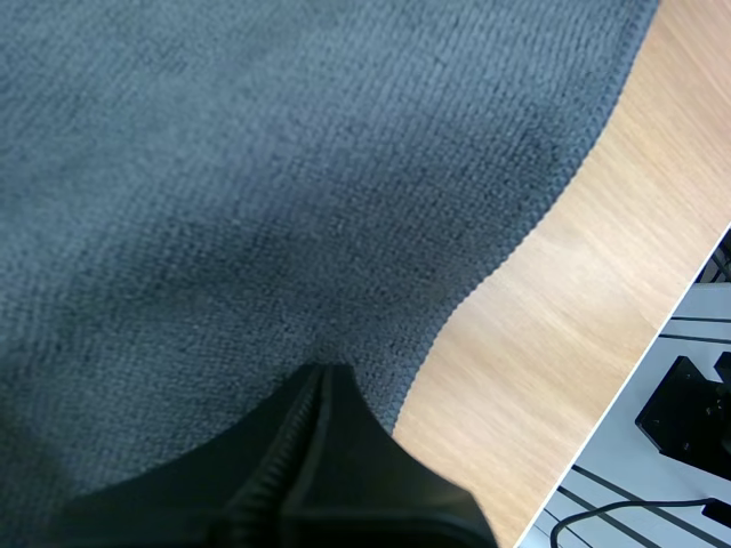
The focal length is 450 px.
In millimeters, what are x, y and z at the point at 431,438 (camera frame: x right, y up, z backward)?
(18, -51, -134)

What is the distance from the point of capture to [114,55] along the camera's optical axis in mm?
111

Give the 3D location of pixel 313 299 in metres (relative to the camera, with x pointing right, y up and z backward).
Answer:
(-0.016, -0.008, -0.120)

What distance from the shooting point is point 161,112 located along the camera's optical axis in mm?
110

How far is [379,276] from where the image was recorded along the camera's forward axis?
123 mm

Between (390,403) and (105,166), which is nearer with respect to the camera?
(105,166)

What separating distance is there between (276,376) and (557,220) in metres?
0.103

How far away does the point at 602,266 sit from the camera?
0.152 m

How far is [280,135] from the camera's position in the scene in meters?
0.111

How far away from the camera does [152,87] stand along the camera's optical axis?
11.2 cm

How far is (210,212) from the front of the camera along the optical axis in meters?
0.107

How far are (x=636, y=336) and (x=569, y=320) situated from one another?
0.029 meters

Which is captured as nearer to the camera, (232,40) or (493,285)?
(232,40)

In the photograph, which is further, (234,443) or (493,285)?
(493,285)

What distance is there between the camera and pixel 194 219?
106 millimetres

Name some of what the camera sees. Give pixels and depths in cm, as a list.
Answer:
- towel (286, 170): 11.1 cm

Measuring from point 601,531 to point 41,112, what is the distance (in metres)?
0.749
